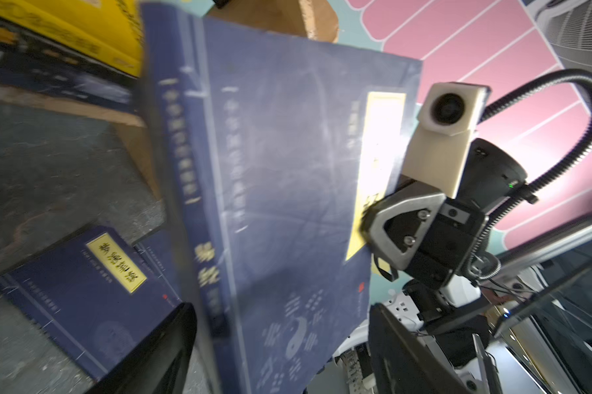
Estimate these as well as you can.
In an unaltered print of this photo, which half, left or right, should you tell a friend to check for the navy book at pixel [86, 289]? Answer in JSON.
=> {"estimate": "left"}
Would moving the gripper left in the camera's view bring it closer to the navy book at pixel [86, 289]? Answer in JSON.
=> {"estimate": "yes"}
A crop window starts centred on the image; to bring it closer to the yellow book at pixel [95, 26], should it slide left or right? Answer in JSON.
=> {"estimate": "left"}
